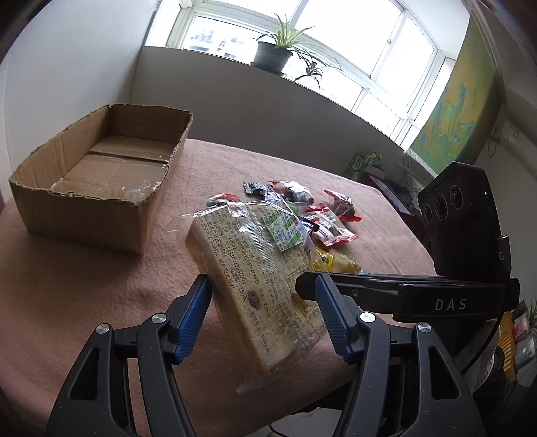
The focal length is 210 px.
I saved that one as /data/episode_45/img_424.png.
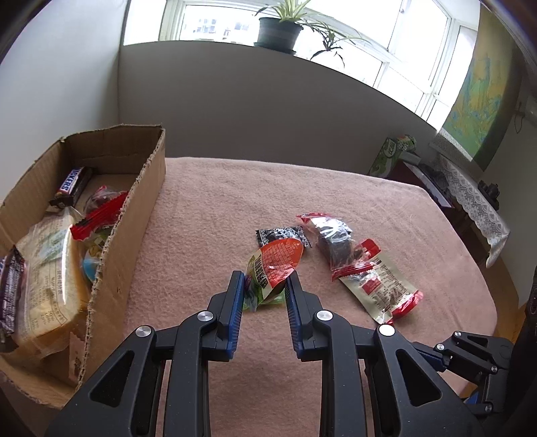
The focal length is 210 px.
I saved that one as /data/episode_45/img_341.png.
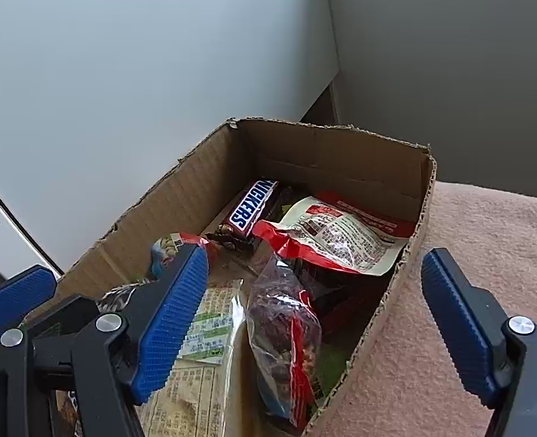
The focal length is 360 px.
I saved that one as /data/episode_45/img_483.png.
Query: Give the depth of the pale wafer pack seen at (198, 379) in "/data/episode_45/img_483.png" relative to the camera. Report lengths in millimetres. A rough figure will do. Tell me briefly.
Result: 163 millimeters.
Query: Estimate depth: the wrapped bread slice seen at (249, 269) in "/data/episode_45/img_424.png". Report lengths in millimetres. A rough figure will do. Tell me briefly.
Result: Around 109 millimeters.
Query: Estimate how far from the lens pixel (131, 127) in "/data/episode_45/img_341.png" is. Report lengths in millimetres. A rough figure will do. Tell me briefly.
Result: The camera is 179 millimeters from pixel (131, 127) in "/data/episode_45/img_341.png".
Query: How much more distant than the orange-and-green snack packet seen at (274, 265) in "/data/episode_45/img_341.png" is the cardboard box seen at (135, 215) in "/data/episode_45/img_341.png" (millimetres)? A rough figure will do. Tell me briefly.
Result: The gap is 21 millimeters.
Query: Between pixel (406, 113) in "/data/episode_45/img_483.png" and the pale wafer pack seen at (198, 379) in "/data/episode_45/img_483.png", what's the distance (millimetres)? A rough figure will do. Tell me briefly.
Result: Straight line: 662 millimeters.
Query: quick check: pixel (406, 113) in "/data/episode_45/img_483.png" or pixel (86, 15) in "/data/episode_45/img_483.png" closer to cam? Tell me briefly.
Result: Looks like pixel (86, 15) in "/data/episode_45/img_483.png".
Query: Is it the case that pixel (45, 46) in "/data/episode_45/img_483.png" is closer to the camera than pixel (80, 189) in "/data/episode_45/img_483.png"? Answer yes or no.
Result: yes
